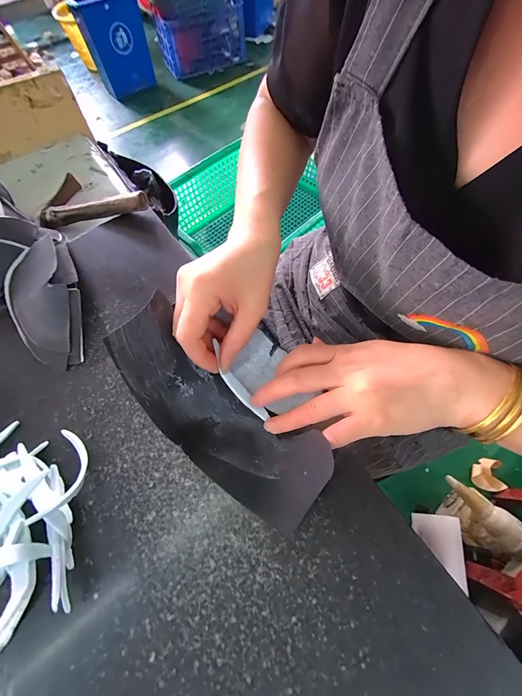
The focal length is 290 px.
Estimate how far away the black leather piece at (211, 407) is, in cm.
22.2
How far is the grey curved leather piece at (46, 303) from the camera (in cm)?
29.1
